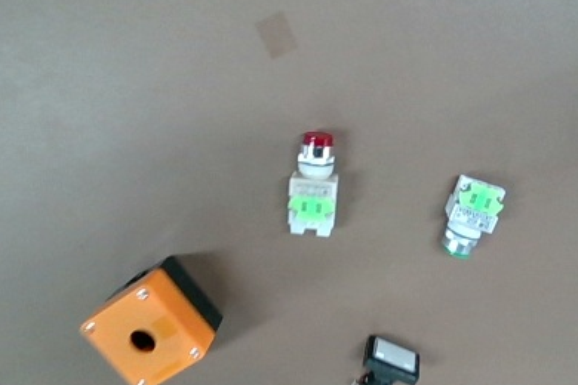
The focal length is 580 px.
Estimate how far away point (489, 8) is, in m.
0.430
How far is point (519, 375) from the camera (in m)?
0.535
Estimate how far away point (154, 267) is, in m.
0.487
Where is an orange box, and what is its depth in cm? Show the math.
Pixel: (157, 327)
Edges: (113, 365), (200, 290)
Size in pixels = √((200 - 113)² + (365 - 290)²) = 115 px
Real size ≈ 9.3 cm
Depth = focal length · real size / size in pixels = 580 · 9.3 / 115 = 46.9 cm
